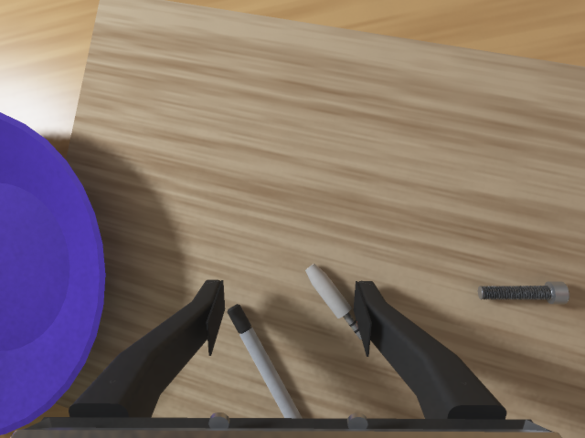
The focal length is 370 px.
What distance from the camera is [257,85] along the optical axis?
0.587ft

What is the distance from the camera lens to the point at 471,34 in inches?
6.43

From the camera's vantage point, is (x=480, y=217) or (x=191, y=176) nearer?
(x=480, y=217)

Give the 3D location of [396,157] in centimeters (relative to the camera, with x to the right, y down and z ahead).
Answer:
(4.7, -2.8, 16.9)

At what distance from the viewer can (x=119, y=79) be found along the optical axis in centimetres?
19.0

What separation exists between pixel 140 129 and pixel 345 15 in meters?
0.115

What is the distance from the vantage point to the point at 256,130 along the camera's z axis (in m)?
0.179

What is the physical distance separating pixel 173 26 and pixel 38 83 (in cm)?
8.1

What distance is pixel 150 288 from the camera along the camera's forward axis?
7.41 inches

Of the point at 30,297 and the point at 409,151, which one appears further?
the point at 30,297

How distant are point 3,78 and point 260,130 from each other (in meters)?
0.148

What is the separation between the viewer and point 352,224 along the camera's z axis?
0.172 meters

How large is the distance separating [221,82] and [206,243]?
3.14 inches

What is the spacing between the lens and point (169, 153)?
7.33 inches

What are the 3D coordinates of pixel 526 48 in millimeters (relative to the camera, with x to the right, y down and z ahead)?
(102, -74, 160)

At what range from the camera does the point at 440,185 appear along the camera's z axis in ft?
0.543
